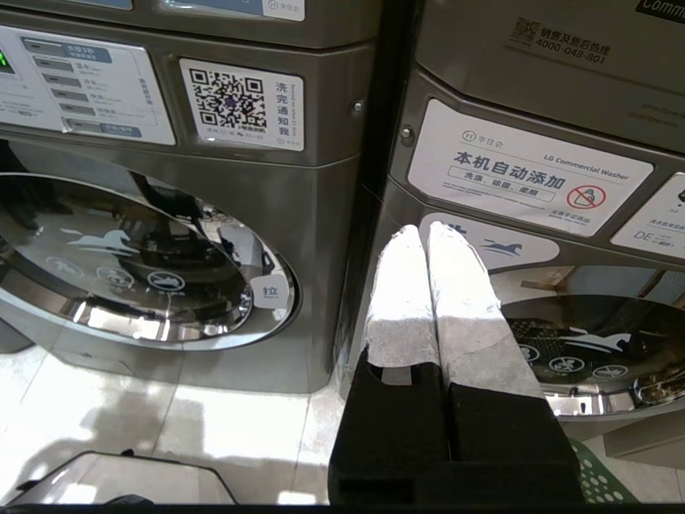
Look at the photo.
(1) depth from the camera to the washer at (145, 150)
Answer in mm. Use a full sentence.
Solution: Relative to the camera, the washer at (145, 150) sits at a depth of 446 millimeters.
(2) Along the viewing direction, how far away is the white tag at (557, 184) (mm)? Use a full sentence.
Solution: The z-distance from the camera to the white tag at (557, 184) is 405 millimeters.
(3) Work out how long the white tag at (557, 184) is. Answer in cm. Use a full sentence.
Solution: Physically, the white tag at (557, 184) is about 18.9 centimeters in length.
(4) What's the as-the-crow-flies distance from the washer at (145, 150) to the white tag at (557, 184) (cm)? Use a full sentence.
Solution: In the real scene, the washer at (145, 150) and the white tag at (557, 184) are separated by 38.7 centimeters, point to point.
